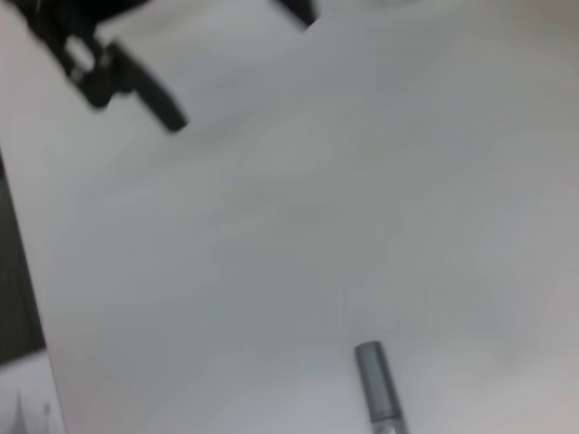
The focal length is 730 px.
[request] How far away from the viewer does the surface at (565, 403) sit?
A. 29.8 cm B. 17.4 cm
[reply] A
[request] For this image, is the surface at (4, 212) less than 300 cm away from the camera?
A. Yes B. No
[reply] A
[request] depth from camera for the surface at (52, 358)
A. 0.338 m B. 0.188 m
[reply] A
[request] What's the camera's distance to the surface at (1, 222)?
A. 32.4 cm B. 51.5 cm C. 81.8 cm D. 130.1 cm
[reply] D
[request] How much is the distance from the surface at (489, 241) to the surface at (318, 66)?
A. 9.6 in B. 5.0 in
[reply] B
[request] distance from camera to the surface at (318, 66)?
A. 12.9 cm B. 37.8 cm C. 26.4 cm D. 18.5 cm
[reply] B
